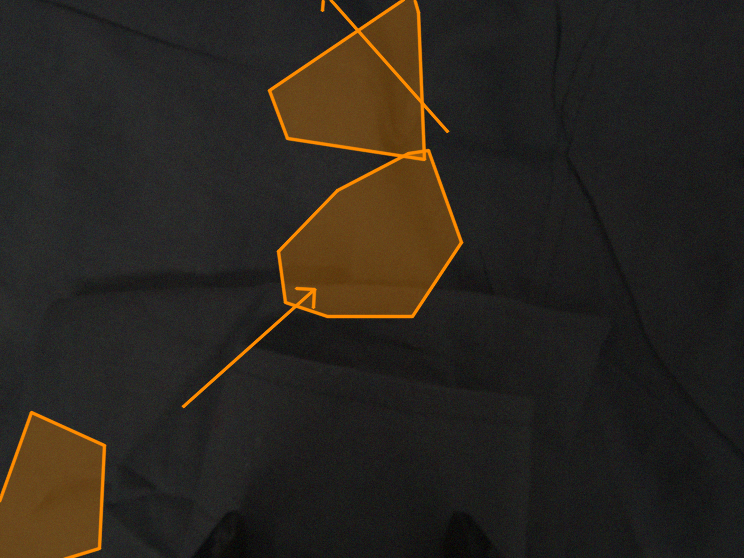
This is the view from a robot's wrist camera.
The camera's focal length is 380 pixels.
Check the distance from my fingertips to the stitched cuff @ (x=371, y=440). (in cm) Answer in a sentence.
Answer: Distance is 2.3 cm.
